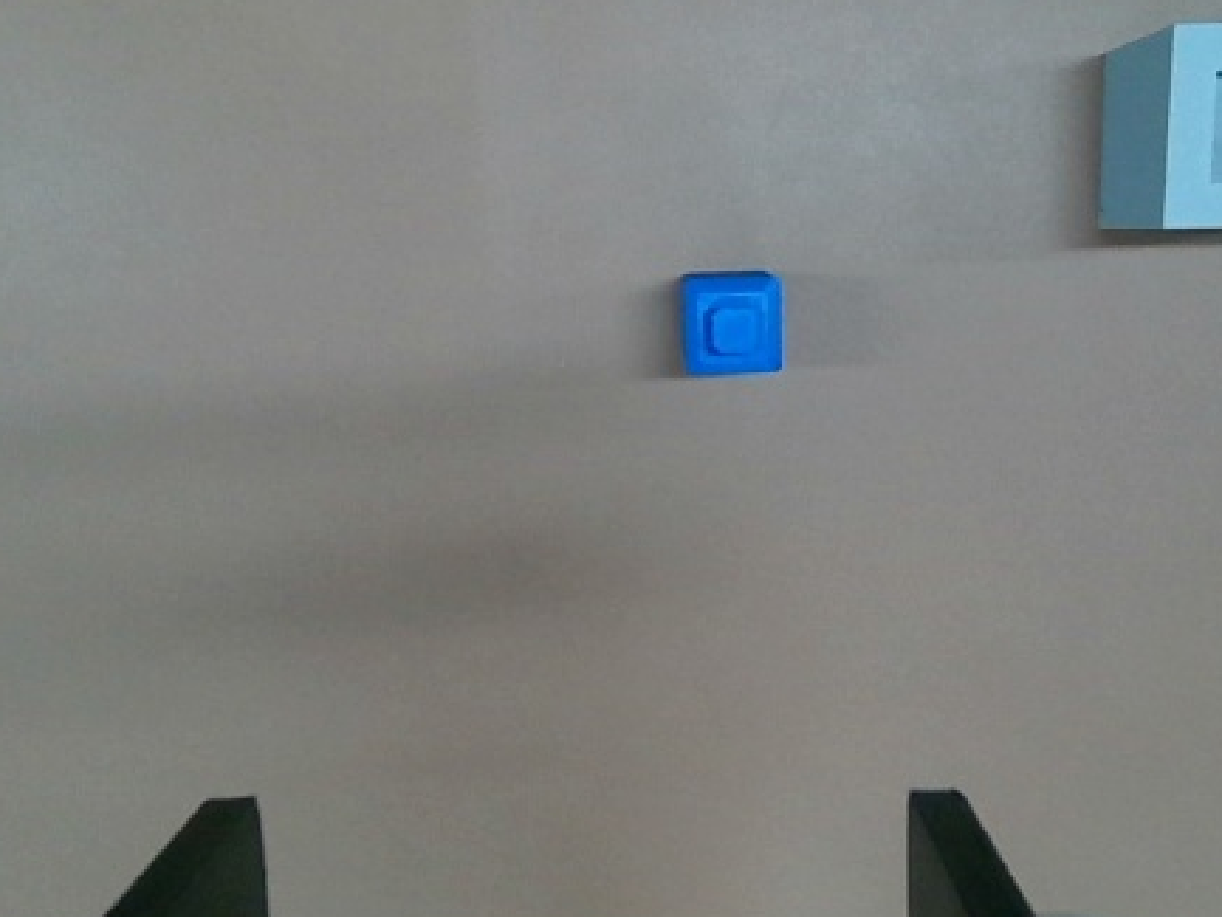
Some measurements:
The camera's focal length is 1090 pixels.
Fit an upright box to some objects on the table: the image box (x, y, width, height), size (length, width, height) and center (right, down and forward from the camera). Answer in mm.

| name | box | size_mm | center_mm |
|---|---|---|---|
| small blue block | [680, 271, 102, 104] | [47, 44, 66] | [58, -70, 544] |

